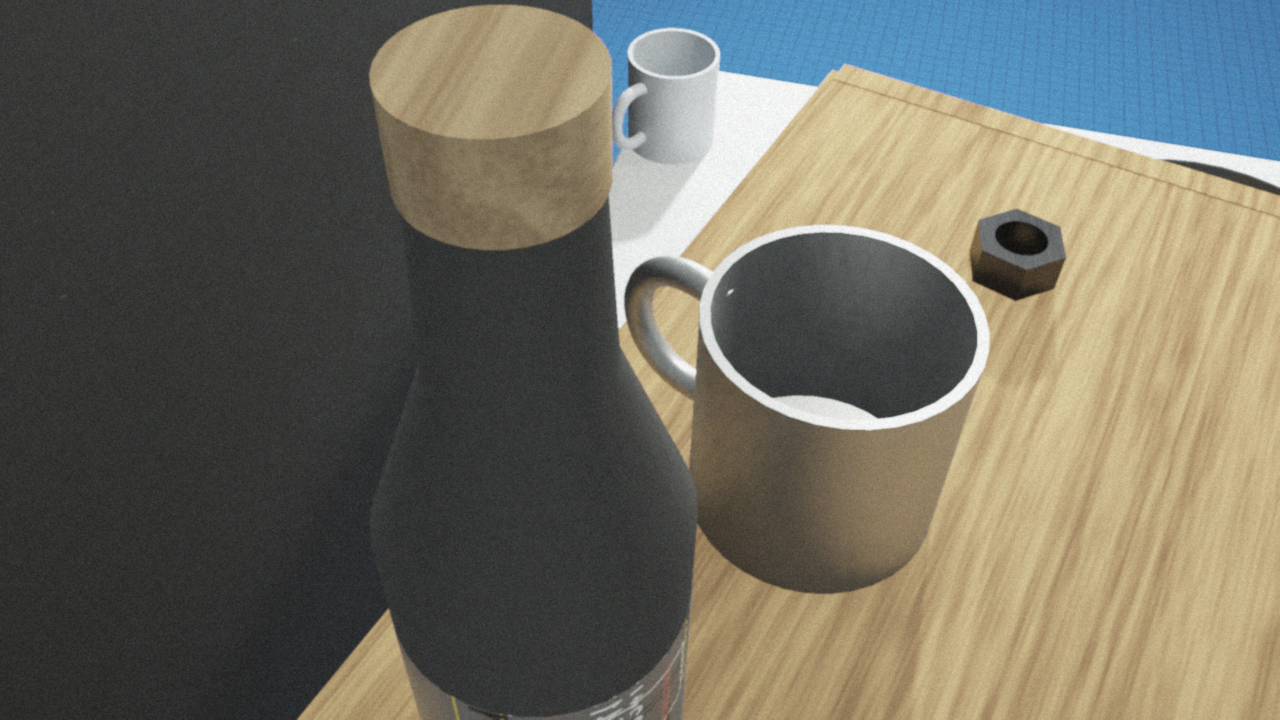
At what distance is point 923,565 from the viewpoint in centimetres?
36.5

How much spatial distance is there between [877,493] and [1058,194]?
0.235 meters

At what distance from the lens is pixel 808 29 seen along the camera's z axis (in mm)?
2358

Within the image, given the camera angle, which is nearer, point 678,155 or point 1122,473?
point 1122,473

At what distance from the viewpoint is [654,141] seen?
98.8 centimetres

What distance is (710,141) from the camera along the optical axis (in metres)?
1.010

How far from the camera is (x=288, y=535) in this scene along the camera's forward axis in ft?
2.285

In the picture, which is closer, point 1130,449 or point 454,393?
point 454,393

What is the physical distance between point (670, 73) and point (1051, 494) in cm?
71.2

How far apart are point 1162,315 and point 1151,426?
2.36 inches

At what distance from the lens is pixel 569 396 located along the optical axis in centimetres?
16.8

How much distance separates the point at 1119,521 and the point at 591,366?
0.892 feet

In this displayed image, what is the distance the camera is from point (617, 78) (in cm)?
222.9

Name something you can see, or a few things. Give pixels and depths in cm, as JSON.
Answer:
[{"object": "bottle", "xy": [522, 391], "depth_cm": 16.4}]

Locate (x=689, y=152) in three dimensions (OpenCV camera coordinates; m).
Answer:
(0.043, -0.181, 0.996)

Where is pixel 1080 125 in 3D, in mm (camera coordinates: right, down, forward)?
(823, -438, 2136)

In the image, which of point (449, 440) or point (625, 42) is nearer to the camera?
point (449, 440)

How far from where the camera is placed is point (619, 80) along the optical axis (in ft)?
7.296
